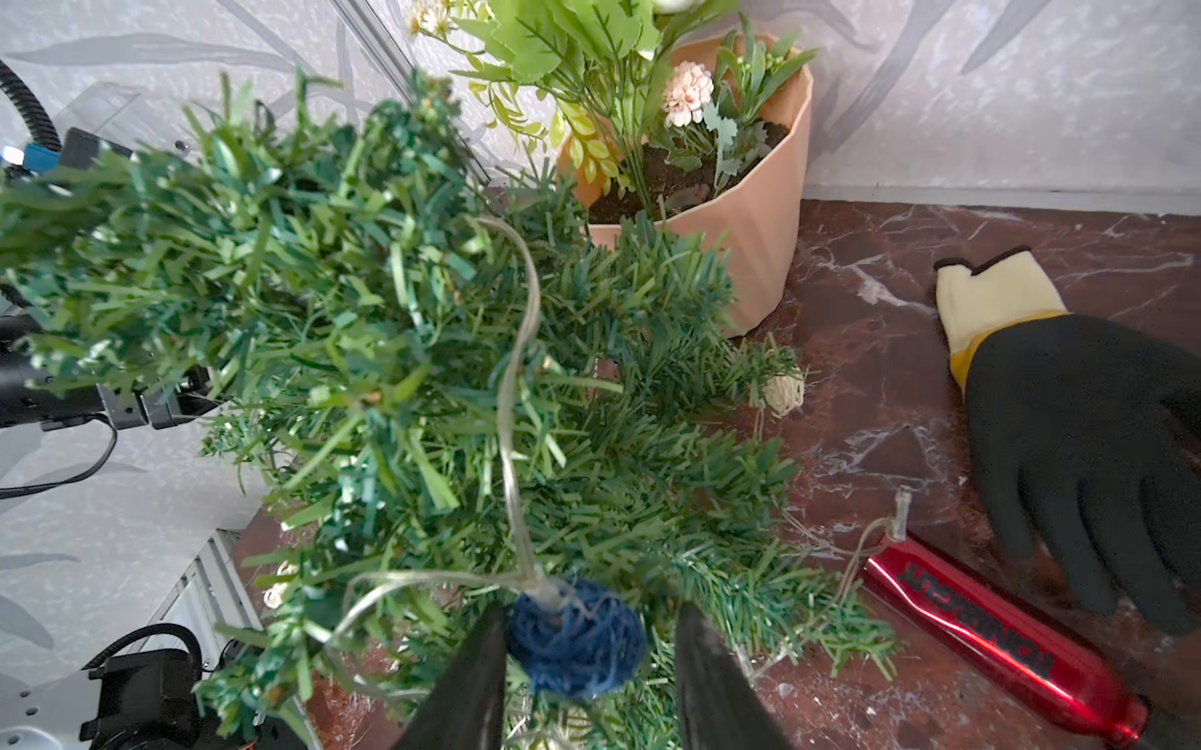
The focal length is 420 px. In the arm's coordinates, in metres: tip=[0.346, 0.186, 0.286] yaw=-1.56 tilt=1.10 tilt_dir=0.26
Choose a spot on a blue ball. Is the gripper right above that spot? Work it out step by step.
Blue ball: at (577, 649)
Spot straight below the gripper: (589, 618)
Offset right in the image ≈ 0.000 m
Offset up in the image ≈ -0.006 m
Image right, in the arm's axes = (cos(yaw), sin(yaw)) = (cos(-1.56), sin(-1.56)) = (0.011, -1.000)
Image up, in the arm's axes = (-sin(yaw), cos(yaw)) = (1.000, 0.011)
Move = offset right × image right + offset up × image up = 0.000 × (0.011, -1.000) + (-0.006) × (1.000, 0.011) = (-0.006, 0.000) m
Target = tip + move = (0.346, 0.186) + (-0.006, 0.000) = (0.340, 0.186) m
Distance to move = √((-0.006)² + 0.000²) = 0.006 m
Lined up (within 0.02 m)? 0.006 < 0.02, so yes
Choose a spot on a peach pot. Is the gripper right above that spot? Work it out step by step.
Peach pot: at (752, 212)
Spot straight below the gripper: (589, 618)
Offset right in the image ≈ 0.068 m
Offset up in the image ≈ 0.235 m
Image right, in the arm's axes = (cos(yaw), sin(yaw)) = (cos(-1.56), sin(-1.56)) = (0.011, -1.000)
Image up, in the arm's axes = (-sin(yaw), cos(yaw)) = (1.000, 0.011)
Move = offset right × image right + offset up × image up = 0.068 × (0.011, -1.000) + 0.235 × (1.000, 0.011) = (0.236, -0.065) m
Target = tip + move = (0.346, 0.186) + (0.236, -0.065) = (0.582, 0.121) m
Distance to move = √(0.236² + (-0.065)²) = 0.245 m
Lined up (within 0.02 m)? 0.245 ≥ 0.02, so no
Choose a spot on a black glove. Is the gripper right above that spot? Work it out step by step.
Black glove: at (1069, 389)
Spot straight below the gripper: (589, 618)
Offset right in the image ≈ 0.225 m
Offset up in the image ≈ 0.135 m
Image right, in the arm's axes = (cos(yaw), sin(yaw)) = (cos(-1.56), sin(-1.56)) = (0.011, -1.000)
Image up, in the arm's axes = (-sin(yaw), cos(yaw)) = (1.000, 0.011)
Move = offset right × image right + offset up × image up = 0.225 × (0.011, -1.000) + 0.135 × (1.000, 0.011) = (0.137, -0.224) m
Target = tip + move = (0.346, 0.186) + (0.137, -0.224) = (0.483, -0.038) m
Distance to move = √(0.137² + (-0.224)²) = 0.263 m
Lined up (within 0.02 m)? 0.263 ≥ 0.02, so no
